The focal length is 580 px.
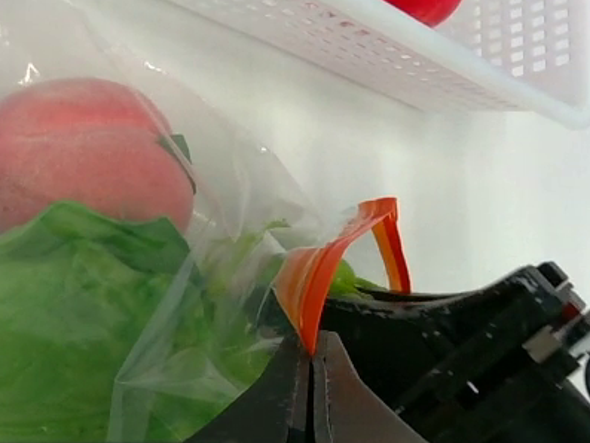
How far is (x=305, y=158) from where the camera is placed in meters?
0.338

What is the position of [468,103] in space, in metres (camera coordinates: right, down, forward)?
(0.108, -0.073, 0.364)

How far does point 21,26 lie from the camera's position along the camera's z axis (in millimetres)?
250

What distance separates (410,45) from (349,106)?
118 millimetres

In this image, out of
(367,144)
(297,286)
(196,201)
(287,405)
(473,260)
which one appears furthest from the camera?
(473,260)

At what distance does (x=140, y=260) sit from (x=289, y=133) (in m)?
0.152

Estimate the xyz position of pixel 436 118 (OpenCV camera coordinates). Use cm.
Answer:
(10.2, -7.4, 42.3)

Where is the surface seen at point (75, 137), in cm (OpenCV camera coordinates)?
(-7.5, -2.8, 20.3)

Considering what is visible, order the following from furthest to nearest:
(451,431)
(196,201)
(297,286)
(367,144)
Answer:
(367,144), (196,201), (451,431), (297,286)

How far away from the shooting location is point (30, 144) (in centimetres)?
19.5

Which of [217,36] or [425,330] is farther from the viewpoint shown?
[217,36]

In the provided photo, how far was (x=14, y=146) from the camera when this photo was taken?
0.636 ft

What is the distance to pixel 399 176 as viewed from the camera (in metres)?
0.388

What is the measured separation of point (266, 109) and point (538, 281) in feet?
0.622

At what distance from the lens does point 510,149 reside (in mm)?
483

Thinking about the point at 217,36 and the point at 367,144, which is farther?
the point at 367,144

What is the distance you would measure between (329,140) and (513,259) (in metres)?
0.206

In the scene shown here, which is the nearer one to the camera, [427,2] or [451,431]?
[451,431]

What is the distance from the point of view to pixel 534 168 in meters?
0.504

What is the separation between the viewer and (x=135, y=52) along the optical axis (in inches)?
11.07

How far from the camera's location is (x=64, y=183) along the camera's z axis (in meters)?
0.197

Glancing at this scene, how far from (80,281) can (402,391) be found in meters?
0.114

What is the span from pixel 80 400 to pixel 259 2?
0.600 feet
